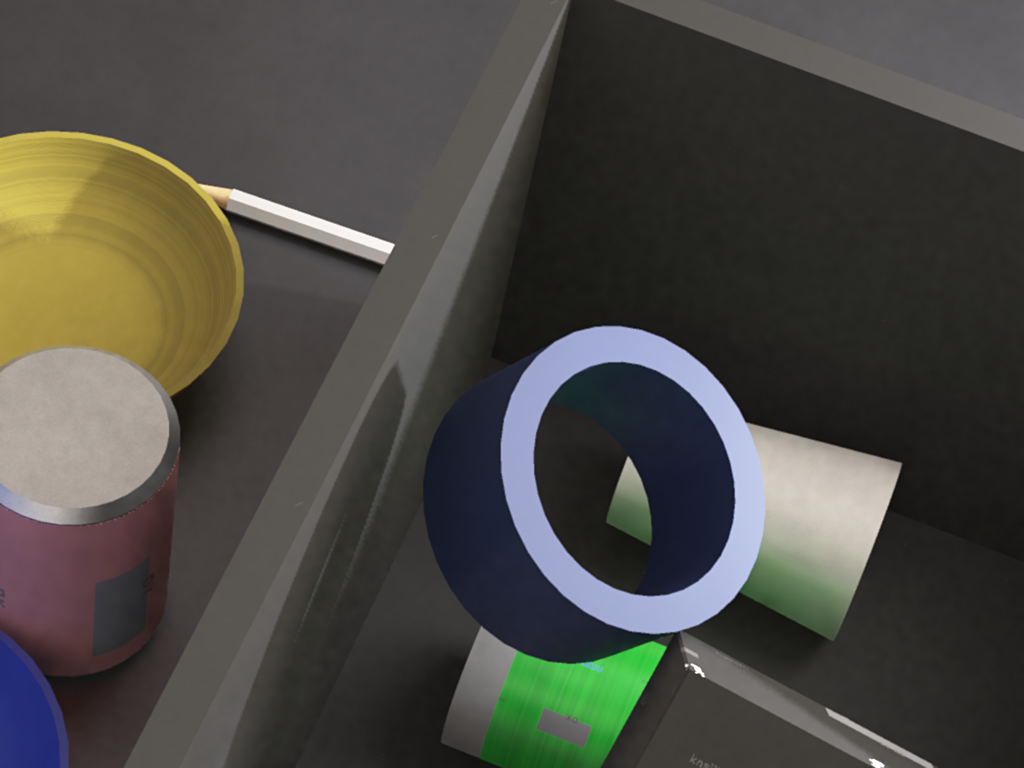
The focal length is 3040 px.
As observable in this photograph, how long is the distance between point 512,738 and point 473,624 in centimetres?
8.2

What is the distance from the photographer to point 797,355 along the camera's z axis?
1.141 metres

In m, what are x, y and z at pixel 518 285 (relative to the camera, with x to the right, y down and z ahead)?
(0.002, -0.038, 1.169)

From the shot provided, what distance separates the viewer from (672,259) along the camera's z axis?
1125 millimetres

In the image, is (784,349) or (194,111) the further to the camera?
(194,111)

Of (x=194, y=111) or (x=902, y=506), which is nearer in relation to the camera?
(x=902, y=506)

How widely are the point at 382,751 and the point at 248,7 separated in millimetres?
363

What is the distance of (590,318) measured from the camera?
3.833 feet

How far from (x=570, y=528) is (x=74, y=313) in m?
0.212

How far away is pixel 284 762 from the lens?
1.058 meters

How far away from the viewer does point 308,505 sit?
0.898 meters

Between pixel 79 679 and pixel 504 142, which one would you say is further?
pixel 79 679

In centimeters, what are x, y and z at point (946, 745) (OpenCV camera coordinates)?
(16.2, 13.5, 113.4)

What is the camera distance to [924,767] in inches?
37.69

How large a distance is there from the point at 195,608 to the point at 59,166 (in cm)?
19.8

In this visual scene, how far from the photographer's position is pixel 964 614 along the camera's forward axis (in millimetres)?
1169

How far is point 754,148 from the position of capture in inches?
41.88
